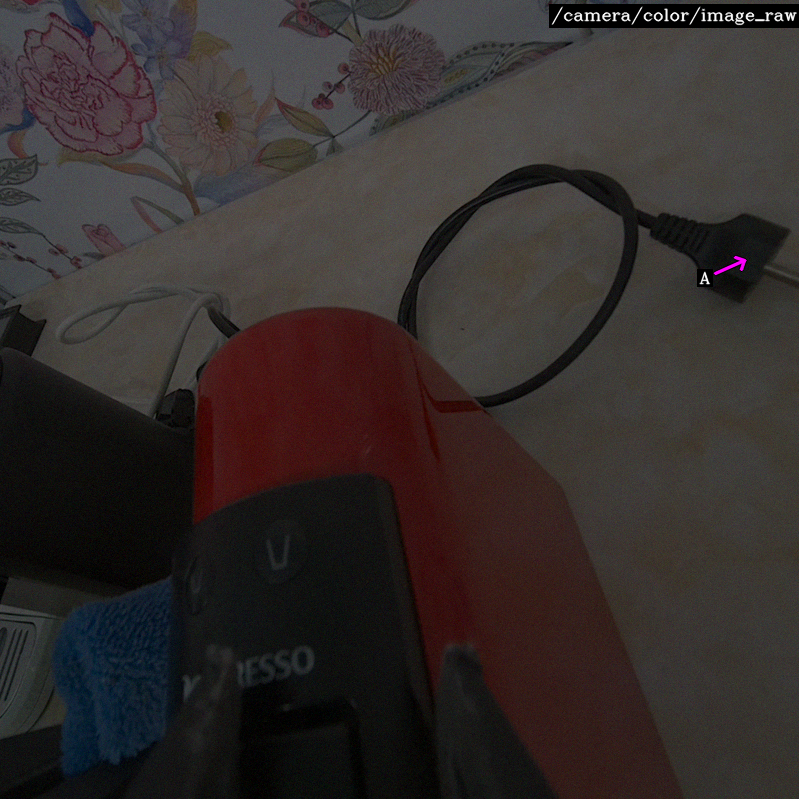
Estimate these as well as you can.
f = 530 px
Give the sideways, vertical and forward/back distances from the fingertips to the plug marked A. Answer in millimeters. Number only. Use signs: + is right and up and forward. +191, +27, +186
